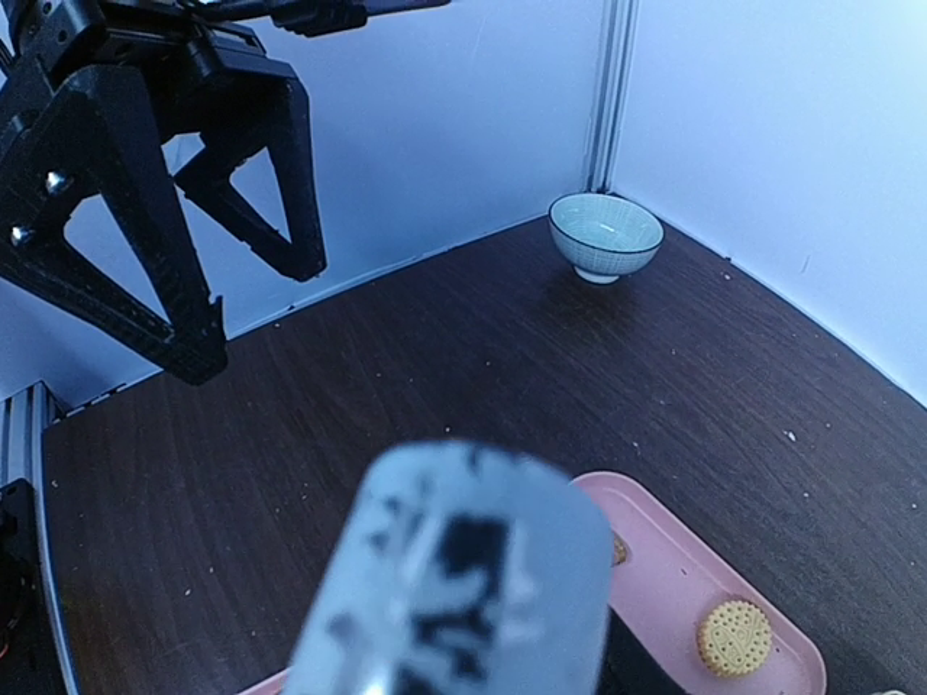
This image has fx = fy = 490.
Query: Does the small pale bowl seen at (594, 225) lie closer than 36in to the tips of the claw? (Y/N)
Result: Y
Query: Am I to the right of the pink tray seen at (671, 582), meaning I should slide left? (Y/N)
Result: N
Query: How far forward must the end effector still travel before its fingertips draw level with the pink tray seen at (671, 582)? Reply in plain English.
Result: Measured along the approach axis, the fingertips are short of the pink tray seen at (671, 582) by 115mm.
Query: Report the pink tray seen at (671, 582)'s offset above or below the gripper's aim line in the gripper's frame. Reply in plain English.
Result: The TCP, moving up or down in the gripper's own frame to center on the pink tray seen at (671, 582), needs to go 147mm down.
